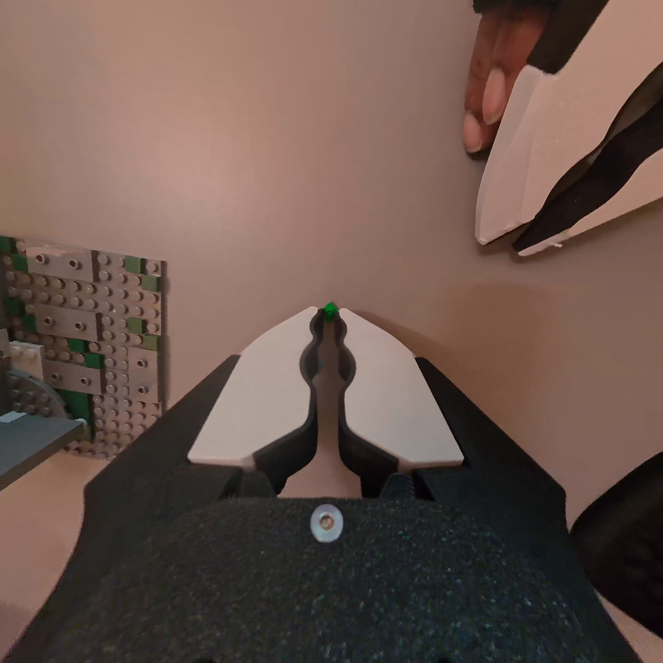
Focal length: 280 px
Tell me which of point (x=617, y=369) and point (x=533, y=197) is more distant from the lens. Reply in plain English. -> Measured from the camera, the farther of point (x=617, y=369) and point (x=533, y=197) is point (x=617, y=369).
From the camera, how far is point (x=545, y=373)? Reply in plain English. -> The range from the camera to point (x=545, y=373) is 15.4 cm.
Compute the depth of point (x=12, y=313) in camera coordinates. Reply in plain English. -> The picture puts point (x=12, y=313) at a depth of 14.8 cm.
Is point (x=595, y=122) nearer the camera than point (x=451, y=298), or is it the reverse? Reply in plain English. -> Between point (x=595, y=122) and point (x=451, y=298), the lens is nearest to point (x=595, y=122).
6 cm: is point (x=156, y=165) farther than that from the camera? Reply YES or NO. -> YES
Judging from the image, how far is point (x=545, y=373) from point (x=12, y=313)? Reply in plain English. -> The direct distance between point (x=545, y=373) and point (x=12, y=313) works out to 28.9 cm.
So how far is point (x=156, y=165) from point (x=451, y=298)? Reply in plain English. -> distance from point (x=156, y=165) to point (x=451, y=298) is roughly 15.9 cm
Between point (x=617, y=369) and point (x=595, y=122), what's the distance? Reply in plain English. -> The direct distance between point (x=617, y=369) and point (x=595, y=122) works out to 13.7 cm.
